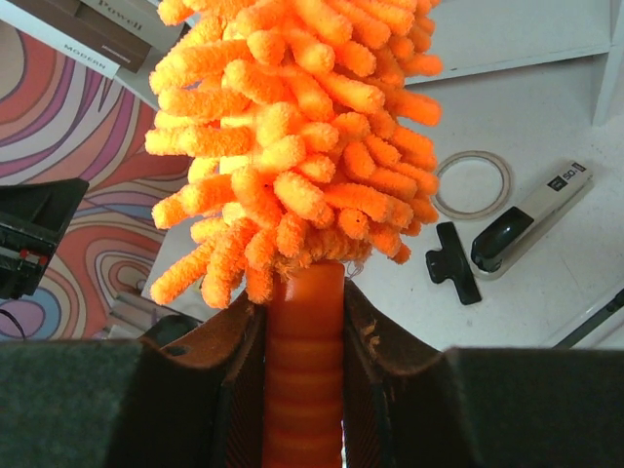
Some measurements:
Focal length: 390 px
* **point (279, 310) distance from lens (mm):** 109
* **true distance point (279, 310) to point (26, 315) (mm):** 665
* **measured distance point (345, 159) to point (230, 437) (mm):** 75
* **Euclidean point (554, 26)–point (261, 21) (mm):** 382
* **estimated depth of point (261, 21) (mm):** 100
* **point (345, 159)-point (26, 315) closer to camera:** point (345, 159)
